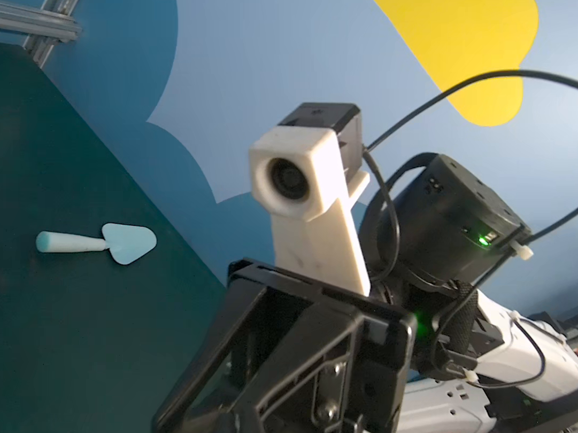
### Which is farther from the spot the photo was taken from, the spot at (191, 62) or the spot at (285, 307)?
spot at (191, 62)

### Which is farther from the spot the photo was taken from, the spot at (137, 285) or the spot at (293, 139)?
spot at (137, 285)

### Which is farther from the spot the photo was taken from, the spot at (90, 409) or the spot at (333, 129)?
spot at (90, 409)

### What depth would a depth sensor at the camera report for the spot at (224, 231), in m? Leave out the unit.
0.732

### In three-dimensional space, how far apart are the spot at (293, 139) and the spot at (137, 285), in m? Leave out the unit.
0.474

### For the log: distance between the spot at (90, 409) and the spot at (333, 129), in m? Leave out the unit.
0.406

